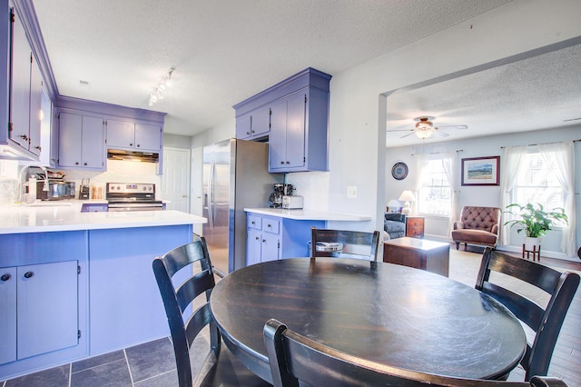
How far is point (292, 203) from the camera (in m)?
3.660
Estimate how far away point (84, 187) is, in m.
4.820
